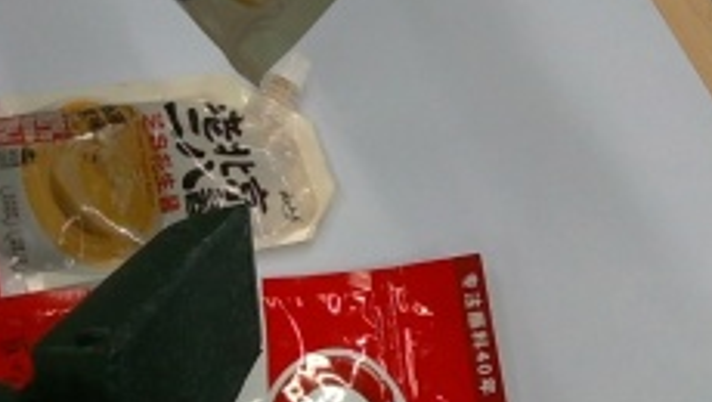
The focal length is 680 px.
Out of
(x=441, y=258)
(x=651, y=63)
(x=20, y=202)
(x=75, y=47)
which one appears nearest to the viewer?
(x=20, y=202)

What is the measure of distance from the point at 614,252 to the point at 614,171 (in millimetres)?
52

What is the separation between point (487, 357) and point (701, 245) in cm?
16.9

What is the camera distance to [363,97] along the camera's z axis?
0.363m

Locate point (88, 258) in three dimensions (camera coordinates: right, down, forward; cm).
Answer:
(-10.6, 2.3, 29.2)

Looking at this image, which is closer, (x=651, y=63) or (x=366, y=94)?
(x=366, y=94)

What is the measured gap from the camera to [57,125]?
0.304 metres

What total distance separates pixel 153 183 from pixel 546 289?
7.69 inches

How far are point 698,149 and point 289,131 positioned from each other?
25.8 centimetres

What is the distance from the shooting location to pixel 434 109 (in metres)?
0.369

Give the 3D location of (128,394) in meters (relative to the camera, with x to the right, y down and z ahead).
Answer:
(-0.021, 0.018, 0.068)

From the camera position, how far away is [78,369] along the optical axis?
6.6 centimetres

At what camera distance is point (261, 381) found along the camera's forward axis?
291mm

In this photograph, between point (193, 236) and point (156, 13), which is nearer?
point (193, 236)

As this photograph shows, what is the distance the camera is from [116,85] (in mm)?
334

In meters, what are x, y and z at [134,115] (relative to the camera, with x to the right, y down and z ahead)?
(-0.096, -0.038, 0.315)

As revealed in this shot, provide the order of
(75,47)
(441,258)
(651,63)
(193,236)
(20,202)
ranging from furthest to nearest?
(651,63)
(75,47)
(441,258)
(20,202)
(193,236)

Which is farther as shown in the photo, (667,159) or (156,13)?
(667,159)

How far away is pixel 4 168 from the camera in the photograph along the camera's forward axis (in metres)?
0.291

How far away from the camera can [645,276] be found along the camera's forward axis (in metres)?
0.356

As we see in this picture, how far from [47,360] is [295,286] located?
9.68 inches

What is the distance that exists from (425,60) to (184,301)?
32.2 cm

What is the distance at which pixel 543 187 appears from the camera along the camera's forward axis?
365 millimetres
